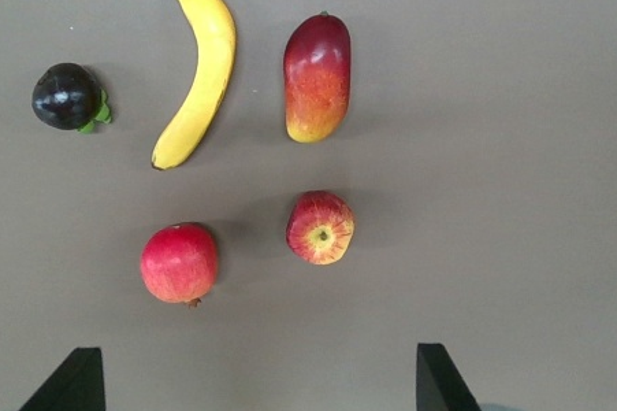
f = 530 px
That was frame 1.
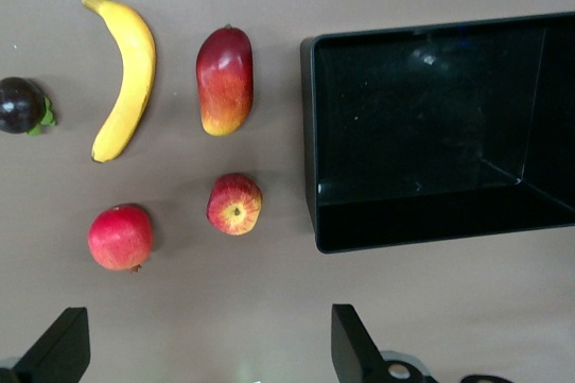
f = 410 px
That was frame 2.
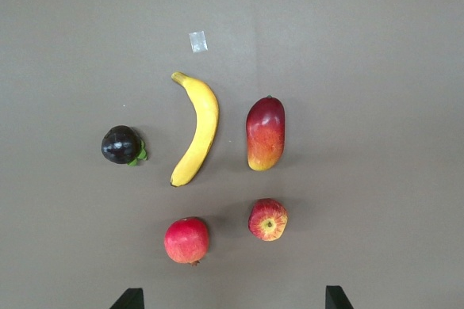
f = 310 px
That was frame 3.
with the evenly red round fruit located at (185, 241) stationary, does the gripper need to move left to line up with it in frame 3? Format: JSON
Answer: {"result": true}
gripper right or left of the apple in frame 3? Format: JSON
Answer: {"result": "left"}
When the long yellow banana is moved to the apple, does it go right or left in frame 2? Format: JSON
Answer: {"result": "right"}
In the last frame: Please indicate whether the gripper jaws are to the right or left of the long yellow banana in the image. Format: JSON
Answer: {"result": "right"}
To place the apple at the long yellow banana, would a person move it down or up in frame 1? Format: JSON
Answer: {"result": "up"}
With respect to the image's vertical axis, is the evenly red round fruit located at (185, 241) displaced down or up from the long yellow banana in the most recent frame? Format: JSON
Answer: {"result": "down"}
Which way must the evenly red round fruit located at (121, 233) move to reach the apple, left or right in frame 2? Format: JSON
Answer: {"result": "right"}
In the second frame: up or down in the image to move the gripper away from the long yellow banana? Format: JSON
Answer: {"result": "down"}
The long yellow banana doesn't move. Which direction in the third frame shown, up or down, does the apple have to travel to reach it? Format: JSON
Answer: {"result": "up"}
